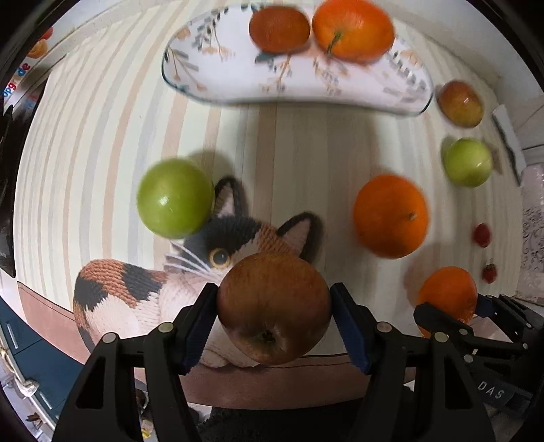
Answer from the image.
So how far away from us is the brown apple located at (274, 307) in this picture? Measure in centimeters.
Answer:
8.3
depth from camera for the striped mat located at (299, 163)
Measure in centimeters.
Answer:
15.9
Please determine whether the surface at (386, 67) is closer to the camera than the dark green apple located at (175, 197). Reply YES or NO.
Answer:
NO.
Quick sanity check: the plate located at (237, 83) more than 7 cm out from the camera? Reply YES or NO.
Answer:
YES.
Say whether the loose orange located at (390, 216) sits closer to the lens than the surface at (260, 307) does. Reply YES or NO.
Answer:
NO.
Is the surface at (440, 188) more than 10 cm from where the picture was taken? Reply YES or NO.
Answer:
YES.
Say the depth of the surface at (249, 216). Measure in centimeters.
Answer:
15.8
